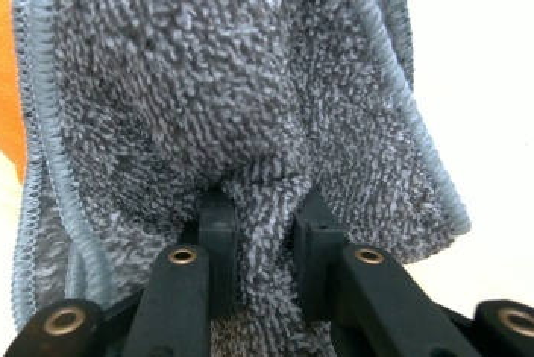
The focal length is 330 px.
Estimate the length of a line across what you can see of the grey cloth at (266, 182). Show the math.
Actual span ≈ 12.4 cm
Edge pixels: (25, 182), (451, 182)
Span in the image = 451 − 25 = 426 px
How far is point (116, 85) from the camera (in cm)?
8.0
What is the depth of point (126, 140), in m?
0.087
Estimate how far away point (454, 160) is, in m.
0.169
